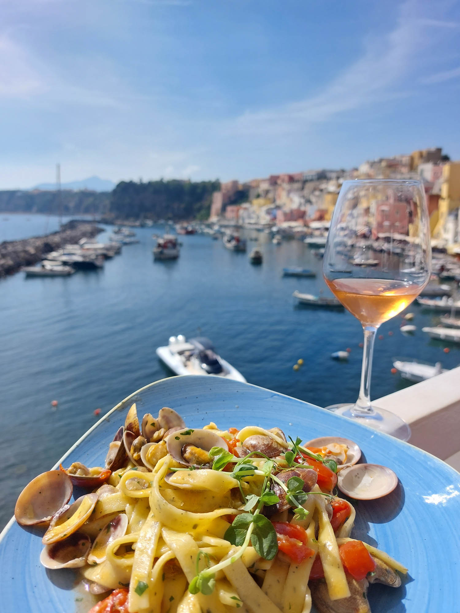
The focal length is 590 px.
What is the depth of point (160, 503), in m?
0.344
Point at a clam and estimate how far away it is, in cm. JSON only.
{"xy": [193, 446], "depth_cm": 39.4}
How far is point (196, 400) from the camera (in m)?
0.461
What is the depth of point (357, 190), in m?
0.415
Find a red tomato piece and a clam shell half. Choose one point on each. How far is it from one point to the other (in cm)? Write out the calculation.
Red tomato piece: pixel (321, 472), depth ≈ 37.2 cm
Clam shell half: pixel (43, 498), depth ≈ 36.7 cm
Offset in the image plane ≈ 17.4 cm
Depth offset = 37.2 - 36.7 = 0.5 cm
Distance = sqrt(offset in the image plane^2 + depth offset^2) = sqrt(17.4^2 + 0.5^2) = 17.4 cm
